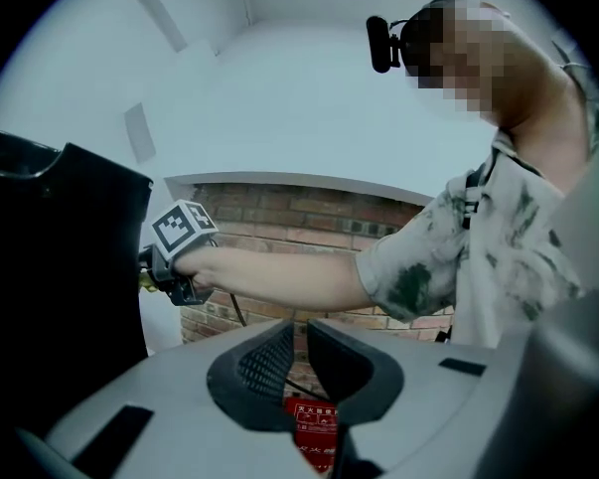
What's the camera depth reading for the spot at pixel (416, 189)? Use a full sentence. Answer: The distance between the lens and the spot at pixel (416, 189) is 0.385m.
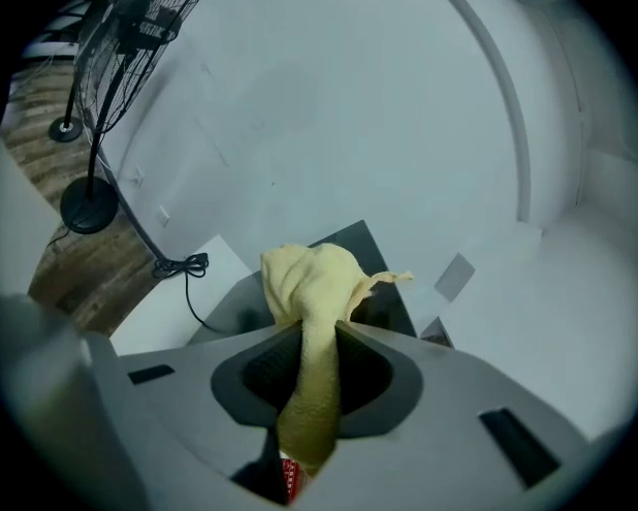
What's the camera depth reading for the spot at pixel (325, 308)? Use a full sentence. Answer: The distance between the lens and the spot at pixel (325, 308) is 0.105m.
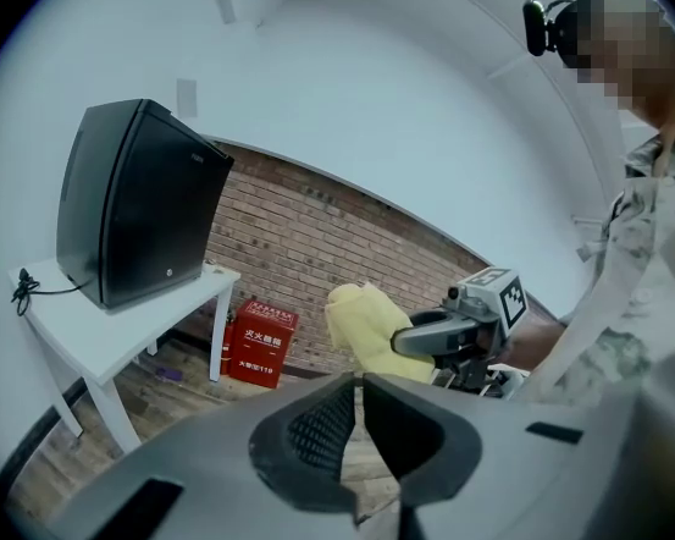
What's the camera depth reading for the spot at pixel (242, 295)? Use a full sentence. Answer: The distance between the lens and the spot at pixel (242, 295) is 1.169m.
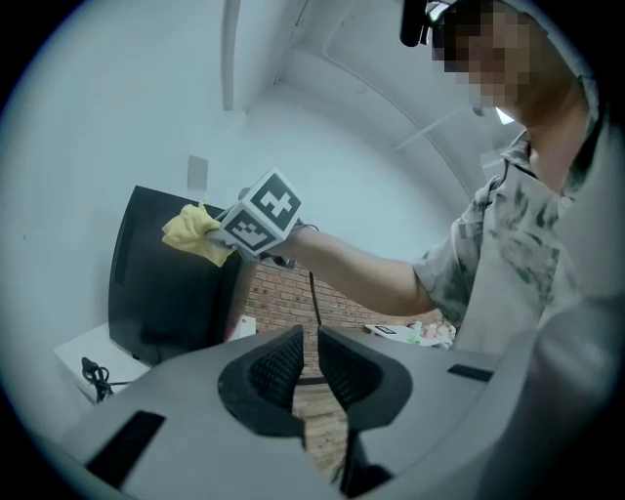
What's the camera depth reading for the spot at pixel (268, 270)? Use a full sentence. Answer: The distance between the lens and the spot at pixel (268, 270) is 1.180m.
